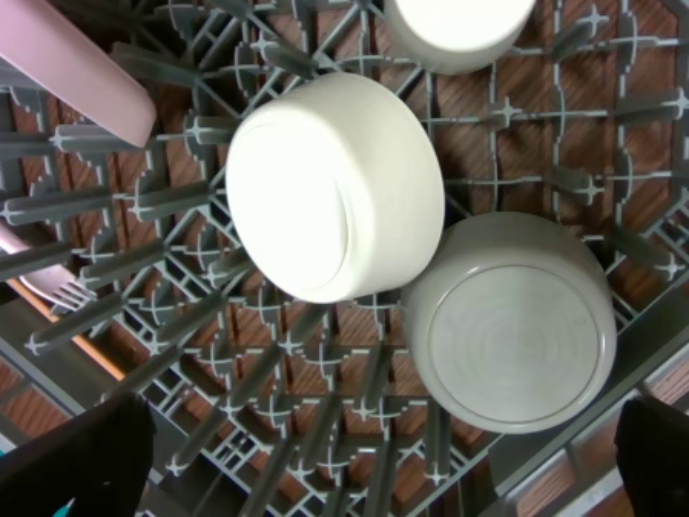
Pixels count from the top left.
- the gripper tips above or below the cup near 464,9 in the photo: below
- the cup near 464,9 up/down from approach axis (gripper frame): up by 72 mm
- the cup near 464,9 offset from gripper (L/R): right by 31 mm
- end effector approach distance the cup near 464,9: 143 mm
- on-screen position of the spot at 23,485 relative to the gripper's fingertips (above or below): below
